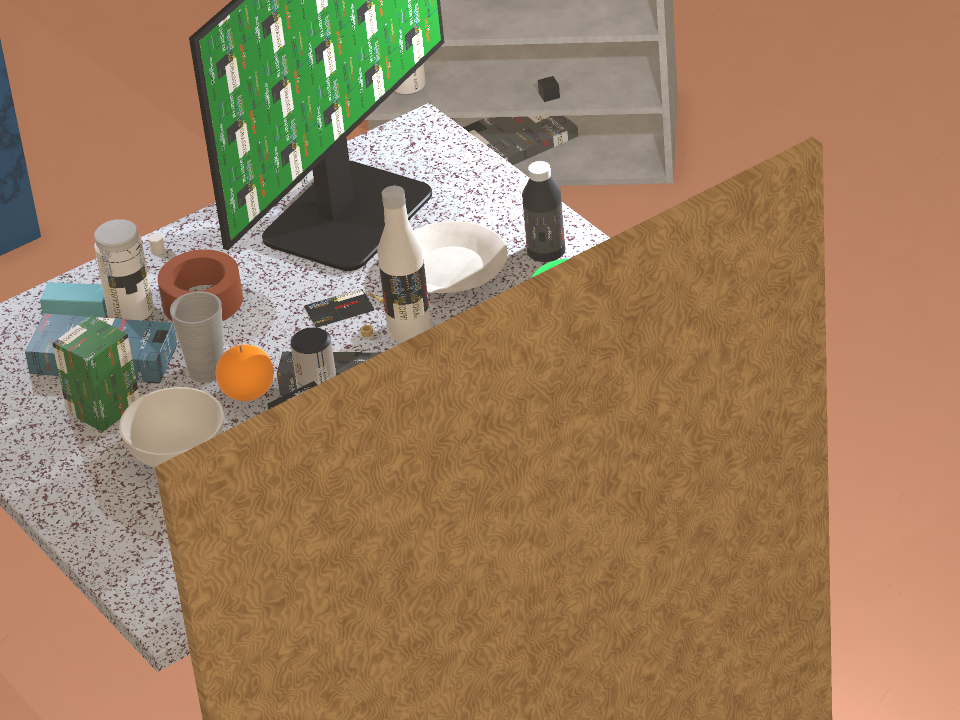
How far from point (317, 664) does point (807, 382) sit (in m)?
0.77

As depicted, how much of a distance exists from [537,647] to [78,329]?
0.74m

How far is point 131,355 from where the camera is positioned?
4.28 meters

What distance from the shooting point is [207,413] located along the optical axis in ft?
13.97

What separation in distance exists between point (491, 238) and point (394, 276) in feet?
0.83

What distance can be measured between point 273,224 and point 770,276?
0.86 m

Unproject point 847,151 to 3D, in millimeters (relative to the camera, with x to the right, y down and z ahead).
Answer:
(693, -393, 6111)

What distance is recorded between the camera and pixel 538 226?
4.47 meters

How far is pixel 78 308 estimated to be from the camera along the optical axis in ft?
14.70

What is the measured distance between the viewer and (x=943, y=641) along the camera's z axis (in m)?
5.08

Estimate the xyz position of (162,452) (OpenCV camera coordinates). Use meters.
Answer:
(-0.416, 0.121, 4.244)

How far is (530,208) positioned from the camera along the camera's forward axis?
4452 millimetres

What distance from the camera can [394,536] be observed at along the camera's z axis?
3876 millimetres

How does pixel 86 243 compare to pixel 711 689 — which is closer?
pixel 711 689

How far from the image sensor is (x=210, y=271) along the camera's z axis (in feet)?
14.79

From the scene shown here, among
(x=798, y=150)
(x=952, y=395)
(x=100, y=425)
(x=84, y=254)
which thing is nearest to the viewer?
(x=798, y=150)

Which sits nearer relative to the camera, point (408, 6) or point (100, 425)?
point (100, 425)
